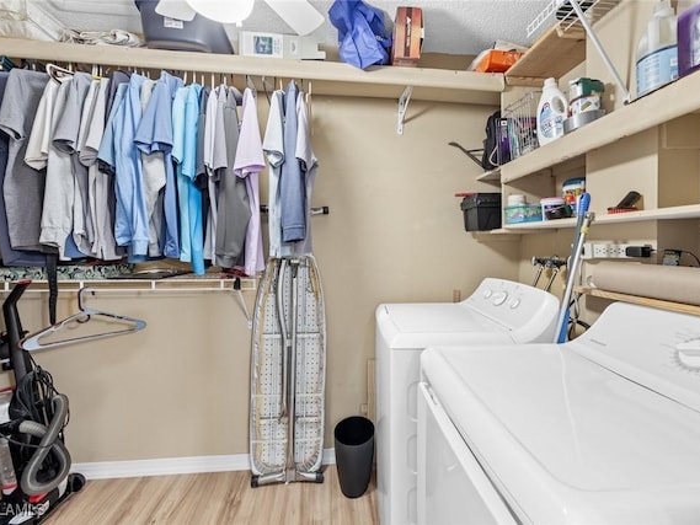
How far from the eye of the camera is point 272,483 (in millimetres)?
1802

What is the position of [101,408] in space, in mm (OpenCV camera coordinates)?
(-1410, 832, 1859)

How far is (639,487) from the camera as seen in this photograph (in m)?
0.42

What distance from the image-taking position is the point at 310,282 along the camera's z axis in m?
1.88

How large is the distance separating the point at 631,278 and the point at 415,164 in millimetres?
1307

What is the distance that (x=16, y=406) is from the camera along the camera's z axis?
152 cm

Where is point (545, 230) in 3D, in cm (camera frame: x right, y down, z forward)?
(106, -17, 173)

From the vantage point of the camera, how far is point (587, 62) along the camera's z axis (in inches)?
51.8

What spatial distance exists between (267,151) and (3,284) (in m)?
1.64

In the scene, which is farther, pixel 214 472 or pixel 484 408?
pixel 214 472

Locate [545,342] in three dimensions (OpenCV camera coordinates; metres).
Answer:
(0.73, 0.30, 1.20)

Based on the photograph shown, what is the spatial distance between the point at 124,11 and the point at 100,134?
2.62 feet

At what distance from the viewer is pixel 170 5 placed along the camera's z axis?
1276 mm

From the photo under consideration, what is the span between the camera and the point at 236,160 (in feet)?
4.72

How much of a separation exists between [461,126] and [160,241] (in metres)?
1.82

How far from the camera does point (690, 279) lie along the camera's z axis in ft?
2.60

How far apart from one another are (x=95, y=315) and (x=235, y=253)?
1.00 m

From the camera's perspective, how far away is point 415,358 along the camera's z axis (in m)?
1.18

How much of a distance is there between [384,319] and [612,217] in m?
0.91

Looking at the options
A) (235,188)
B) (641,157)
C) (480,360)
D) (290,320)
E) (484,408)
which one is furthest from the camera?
(290,320)

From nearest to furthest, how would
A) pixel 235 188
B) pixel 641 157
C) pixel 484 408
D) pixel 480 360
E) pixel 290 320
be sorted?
pixel 484 408
pixel 480 360
pixel 641 157
pixel 235 188
pixel 290 320

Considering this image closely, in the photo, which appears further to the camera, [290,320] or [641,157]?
[290,320]
